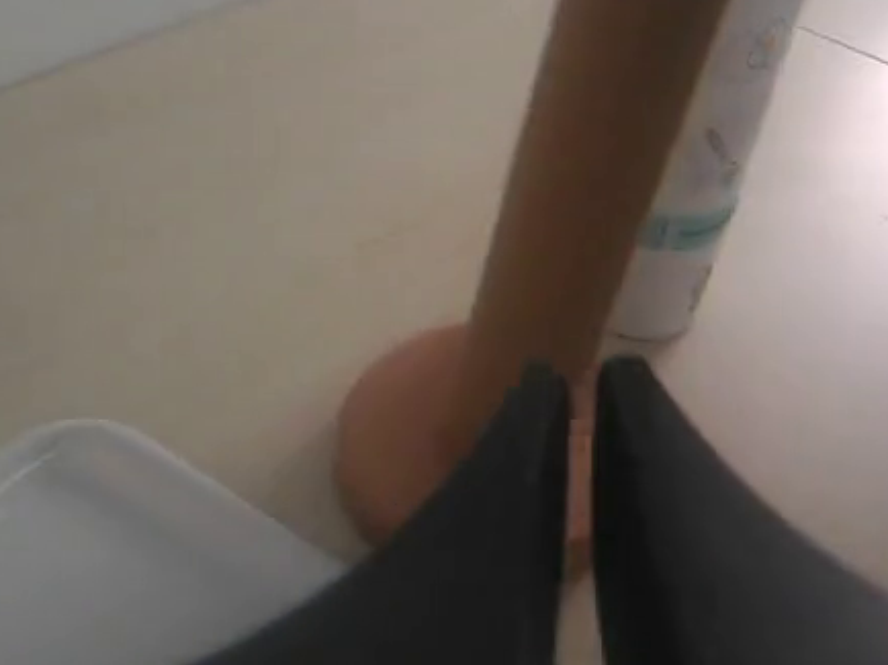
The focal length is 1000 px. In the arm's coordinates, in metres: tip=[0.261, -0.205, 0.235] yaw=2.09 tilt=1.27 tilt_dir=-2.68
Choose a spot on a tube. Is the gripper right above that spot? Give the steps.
Tube: at (606, 131)
Where the gripper would land: below the picture
Error right in the picture ≈ 0.019 m
Error up in the picture ≈ 0.182 m
Picture right, in the arm's axes = (cos(yaw), sin(yaw)) = (cos(2.09), sin(2.09)) = (-0.496, 0.868)
Picture up, in the arm's axes = (-sin(yaw), cos(yaw)) = (-0.868, -0.496)
Move = error right · picture right + error up · picture up = 0.019 · (-0.496, 0.868) + 0.182 · (-0.868, -0.496) = (-0.167, -0.074) m
New position = tip + move = (0.261, -0.205) + (-0.167, -0.074) = (0.094, -0.279) m
Length of the move = √((-0.167)² + (-0.074)²) = 0.183 m
Lined up (within 0.02 m)? 0.183 ≥ 0.02, so no
